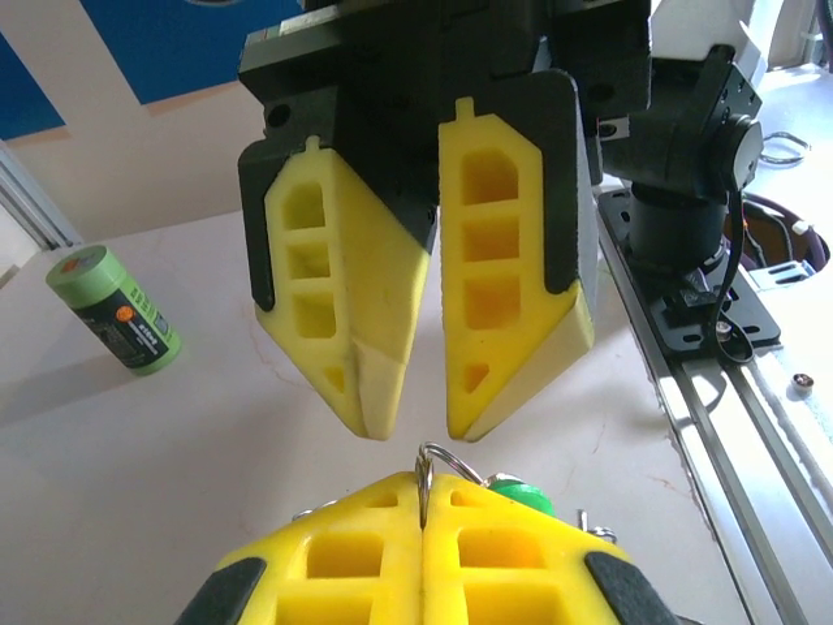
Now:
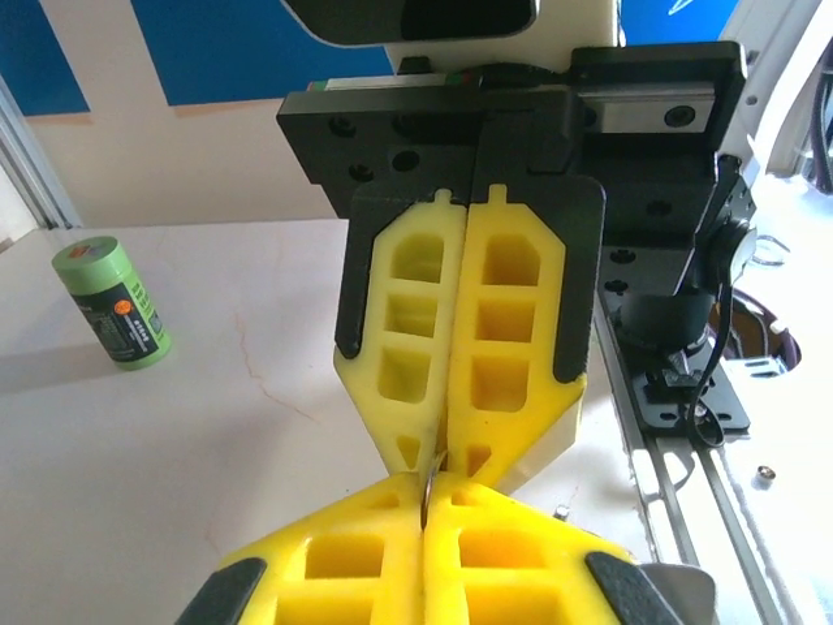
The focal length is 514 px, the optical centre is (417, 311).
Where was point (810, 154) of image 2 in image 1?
[819, 36]
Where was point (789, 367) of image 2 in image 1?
[817, 268]
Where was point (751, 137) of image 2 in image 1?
[744, 22]
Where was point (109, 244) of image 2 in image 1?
[99, 252]
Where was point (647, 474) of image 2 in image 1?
[676, 401]
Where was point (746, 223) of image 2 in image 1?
[747, 119]
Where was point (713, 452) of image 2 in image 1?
[744, 368]
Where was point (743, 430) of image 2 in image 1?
[774, 340]
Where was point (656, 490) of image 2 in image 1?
[687, 415]
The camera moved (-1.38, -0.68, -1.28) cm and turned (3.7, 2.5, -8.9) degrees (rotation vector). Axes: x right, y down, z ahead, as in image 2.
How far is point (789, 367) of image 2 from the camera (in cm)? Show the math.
Same point in image 1: (817, 268)
Lens distortion: small
Without the rotation = (817, 268) rotated by (-3.7, -2.5, 8.9) degrees = (782, 361)
Parallax in x = 782 - 789 = -7 px, too small to triangulate
Estimated depth: about 37.9 cm
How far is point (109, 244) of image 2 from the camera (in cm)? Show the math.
Same point in image 1: (99, 252)
Lens distortion: small
Without the rotation = (99, 252) rotated by (-3.7, -2.5, 8.9) degrees = (81, 233)
Parallax in x = 81 - 109 = -28 px
Pixels from centre = 81 - 417 = -336 px
Depth = (focal length * move right - pixels from centre * move ahead) / parallax = (514 * (-1.38) - (-336) * (-1.28)) / (-28) = (-709.32 - 430.08) / (-28) = -1139.4 / (-28) = 40.7 cm
